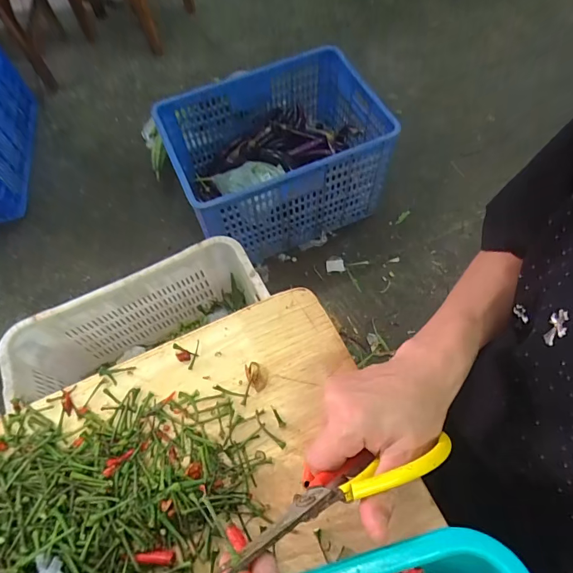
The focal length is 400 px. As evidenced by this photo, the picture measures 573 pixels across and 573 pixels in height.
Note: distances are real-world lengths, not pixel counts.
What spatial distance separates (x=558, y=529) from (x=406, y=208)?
1.196 m

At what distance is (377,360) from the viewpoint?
1141 millimetres

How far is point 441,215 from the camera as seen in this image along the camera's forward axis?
54.21 inches

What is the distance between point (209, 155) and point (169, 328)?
24.85 inches

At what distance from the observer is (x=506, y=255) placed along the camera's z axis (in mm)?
376

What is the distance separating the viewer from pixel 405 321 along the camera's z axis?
1.177 meters

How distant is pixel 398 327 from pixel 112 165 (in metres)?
1.189

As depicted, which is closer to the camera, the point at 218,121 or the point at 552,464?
the point at 552,464

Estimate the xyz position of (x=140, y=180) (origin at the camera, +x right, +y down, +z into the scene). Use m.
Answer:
(-0.530, -0.386, 1.462)

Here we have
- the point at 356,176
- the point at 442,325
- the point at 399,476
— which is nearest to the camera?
the point at 399,476

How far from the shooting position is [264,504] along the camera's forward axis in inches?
13.87

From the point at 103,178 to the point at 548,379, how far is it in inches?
60.31

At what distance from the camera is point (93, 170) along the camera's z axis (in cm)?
148.8

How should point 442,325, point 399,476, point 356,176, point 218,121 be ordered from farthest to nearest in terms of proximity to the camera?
1. point 218,121
2. point 356,176
3. point 442,325
4. point 399,476

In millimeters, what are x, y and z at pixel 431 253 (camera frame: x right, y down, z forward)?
(468, -105, 1296)

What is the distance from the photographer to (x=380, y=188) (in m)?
1.297

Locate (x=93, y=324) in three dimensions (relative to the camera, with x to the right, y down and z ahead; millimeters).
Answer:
(-501, 99, 1047)

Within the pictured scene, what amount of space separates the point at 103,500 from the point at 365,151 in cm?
100.3

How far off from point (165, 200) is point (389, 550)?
1380 mm

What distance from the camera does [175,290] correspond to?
1101 millimetres

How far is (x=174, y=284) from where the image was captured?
42.35 inches

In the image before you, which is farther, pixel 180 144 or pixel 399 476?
pixel 180 144

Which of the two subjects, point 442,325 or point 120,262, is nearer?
point 442,325
